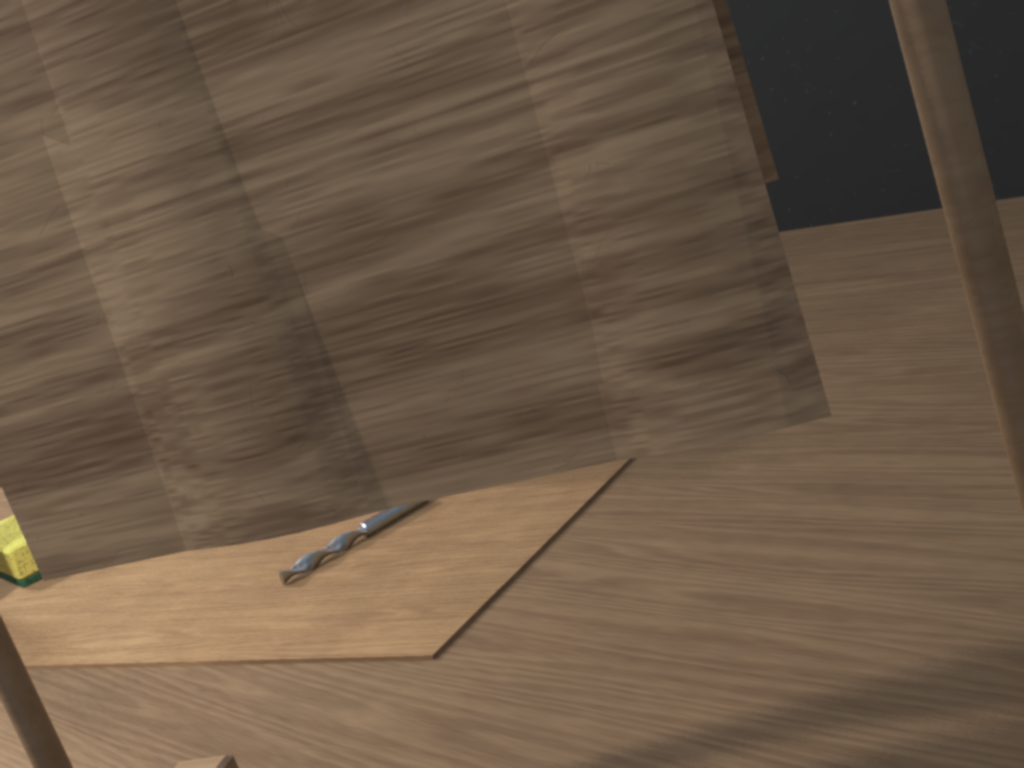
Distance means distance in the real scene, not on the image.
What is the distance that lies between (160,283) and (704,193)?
17.2cm

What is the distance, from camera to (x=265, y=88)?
0.384m

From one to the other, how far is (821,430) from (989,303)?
42.2 cm

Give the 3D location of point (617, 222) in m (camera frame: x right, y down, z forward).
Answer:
(0.029, -0.044, 0.363)

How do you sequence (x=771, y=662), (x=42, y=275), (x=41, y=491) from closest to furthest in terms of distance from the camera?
(x=42, y=275) → (x=41, y=491) → (x=771, y=662)

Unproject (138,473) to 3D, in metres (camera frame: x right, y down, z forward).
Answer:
(-0.124, 0.030, 0.443)

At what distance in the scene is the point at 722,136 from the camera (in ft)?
1.140

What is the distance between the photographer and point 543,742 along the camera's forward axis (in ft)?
1.763

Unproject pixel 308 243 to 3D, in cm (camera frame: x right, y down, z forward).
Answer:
(-6.0, -4.2, 39.5)

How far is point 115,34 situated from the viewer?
0.392 m

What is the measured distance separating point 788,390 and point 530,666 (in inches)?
11.08

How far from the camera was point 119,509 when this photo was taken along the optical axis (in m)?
0.450

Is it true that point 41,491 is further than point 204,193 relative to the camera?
Yes

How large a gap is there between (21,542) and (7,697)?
1.755ft

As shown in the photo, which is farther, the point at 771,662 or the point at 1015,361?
the point at 771,662

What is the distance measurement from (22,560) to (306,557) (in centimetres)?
30.4

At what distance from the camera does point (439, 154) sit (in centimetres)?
37.4

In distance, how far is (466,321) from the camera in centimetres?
38.8

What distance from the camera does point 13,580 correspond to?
1.020 m

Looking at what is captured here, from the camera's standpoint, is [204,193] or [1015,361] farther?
[204,193]

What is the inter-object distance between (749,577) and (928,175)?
680mm

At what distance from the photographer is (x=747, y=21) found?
124.9 centimetres

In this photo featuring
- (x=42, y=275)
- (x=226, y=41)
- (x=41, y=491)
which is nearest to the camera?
(x=226, y=41)
